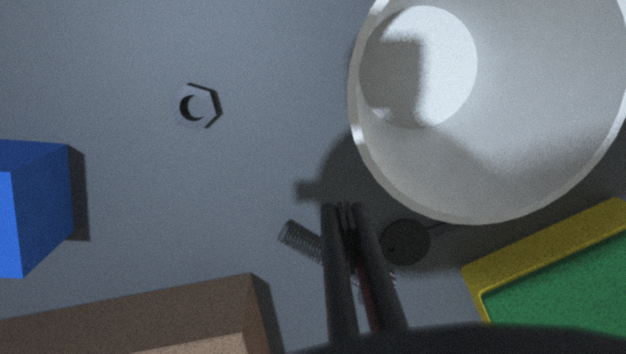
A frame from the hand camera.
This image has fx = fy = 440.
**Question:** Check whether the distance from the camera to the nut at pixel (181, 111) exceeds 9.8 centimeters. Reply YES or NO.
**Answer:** YES.

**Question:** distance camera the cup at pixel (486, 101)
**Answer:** 20.2 centimeters.

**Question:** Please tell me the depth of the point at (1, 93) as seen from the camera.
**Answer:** 20.5 centimeters.

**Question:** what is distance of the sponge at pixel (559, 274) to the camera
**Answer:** 21.5 centimeters.

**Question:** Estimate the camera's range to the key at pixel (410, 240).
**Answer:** 23.9 centimeters.

